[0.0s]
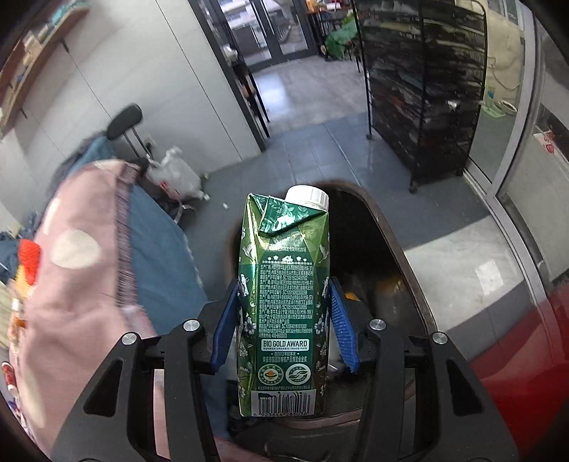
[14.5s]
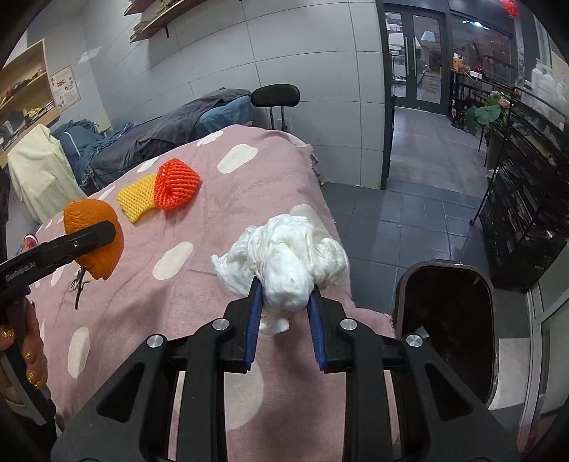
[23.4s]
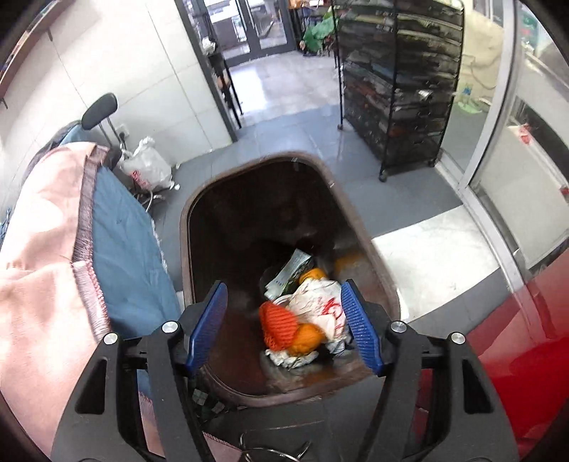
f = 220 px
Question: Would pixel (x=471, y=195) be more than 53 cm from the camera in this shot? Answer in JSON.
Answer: {"value": true}

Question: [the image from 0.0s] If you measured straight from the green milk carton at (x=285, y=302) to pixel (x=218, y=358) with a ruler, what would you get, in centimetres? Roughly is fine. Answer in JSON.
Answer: {"value_cm": 4}

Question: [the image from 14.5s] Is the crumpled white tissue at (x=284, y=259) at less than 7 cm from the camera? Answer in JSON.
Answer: {"value": false}

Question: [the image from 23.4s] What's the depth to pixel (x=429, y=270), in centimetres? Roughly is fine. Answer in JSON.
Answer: {"value_cm": 66}

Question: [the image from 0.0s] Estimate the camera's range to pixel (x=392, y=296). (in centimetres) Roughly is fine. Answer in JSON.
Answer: {"value_cm": 27}

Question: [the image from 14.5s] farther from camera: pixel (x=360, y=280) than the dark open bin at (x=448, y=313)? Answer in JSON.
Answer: {"value": true}

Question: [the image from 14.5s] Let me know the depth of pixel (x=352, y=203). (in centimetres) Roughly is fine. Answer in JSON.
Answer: {"value_cm": 128}

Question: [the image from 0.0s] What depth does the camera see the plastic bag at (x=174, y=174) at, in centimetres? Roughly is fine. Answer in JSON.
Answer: {"value_cm": 110}

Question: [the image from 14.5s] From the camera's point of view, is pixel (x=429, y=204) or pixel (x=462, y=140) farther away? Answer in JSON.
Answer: {"value": "pixel (x=462, y=140)"}

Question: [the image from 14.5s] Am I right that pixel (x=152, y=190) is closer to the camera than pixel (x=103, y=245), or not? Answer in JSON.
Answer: {"value": false}

